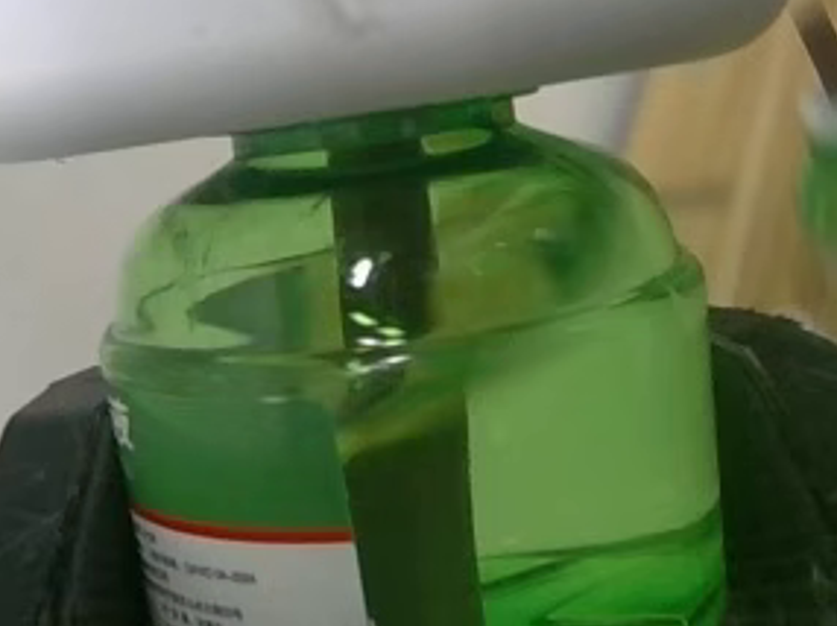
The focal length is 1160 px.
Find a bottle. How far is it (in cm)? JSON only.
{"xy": [411, 370], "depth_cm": 6.8}
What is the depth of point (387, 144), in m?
0.069
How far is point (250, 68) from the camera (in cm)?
5.9
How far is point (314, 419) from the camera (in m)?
0.068
